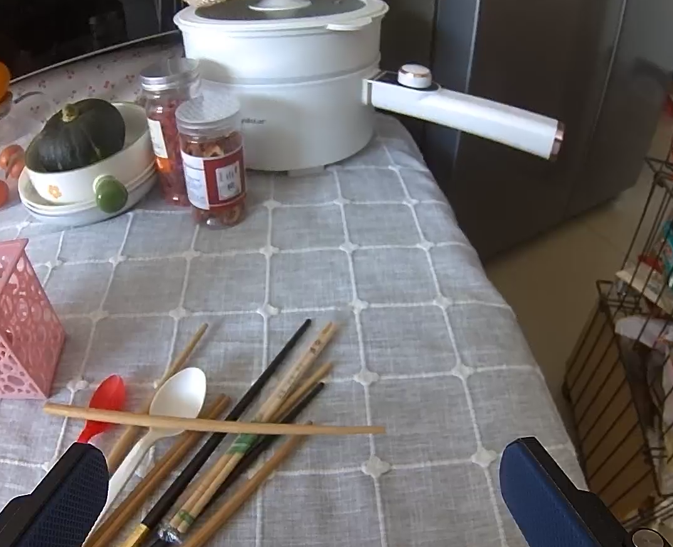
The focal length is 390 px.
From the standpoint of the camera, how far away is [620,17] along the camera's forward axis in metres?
0.666

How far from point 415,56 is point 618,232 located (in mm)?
776

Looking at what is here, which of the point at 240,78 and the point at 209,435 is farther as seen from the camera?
the point at 240,78

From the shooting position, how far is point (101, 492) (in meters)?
0.089

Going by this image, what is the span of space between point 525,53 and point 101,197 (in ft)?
1.904

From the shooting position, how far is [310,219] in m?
0.453

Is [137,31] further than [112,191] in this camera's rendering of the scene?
Yes

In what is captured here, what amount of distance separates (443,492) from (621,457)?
13.40 inches

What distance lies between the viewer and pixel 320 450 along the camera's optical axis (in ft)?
0.912

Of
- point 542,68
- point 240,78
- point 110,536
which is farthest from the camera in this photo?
point 542,68

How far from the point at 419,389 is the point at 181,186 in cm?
30.8

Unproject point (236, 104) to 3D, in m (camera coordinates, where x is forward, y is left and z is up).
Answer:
(0.383, 0.087, 0.152)

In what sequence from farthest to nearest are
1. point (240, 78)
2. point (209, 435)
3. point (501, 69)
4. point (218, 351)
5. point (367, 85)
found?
point (501, 69) → point (367, 85) → point (240, 78) → point (218, 351) → point (209, 435)

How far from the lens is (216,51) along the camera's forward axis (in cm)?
40.3

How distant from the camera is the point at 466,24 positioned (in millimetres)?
503

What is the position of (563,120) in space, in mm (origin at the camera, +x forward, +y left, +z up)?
(735, -418, 284)

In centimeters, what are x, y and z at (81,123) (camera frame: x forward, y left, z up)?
(40.0, 25.8, 15.9)

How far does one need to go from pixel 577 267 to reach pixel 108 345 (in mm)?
903

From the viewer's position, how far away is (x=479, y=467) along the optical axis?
26.6cm

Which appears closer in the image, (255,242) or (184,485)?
(184,485)

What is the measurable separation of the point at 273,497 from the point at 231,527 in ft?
0.105

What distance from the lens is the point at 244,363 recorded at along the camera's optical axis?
12.89 inches

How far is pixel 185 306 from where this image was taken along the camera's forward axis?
36.6cm
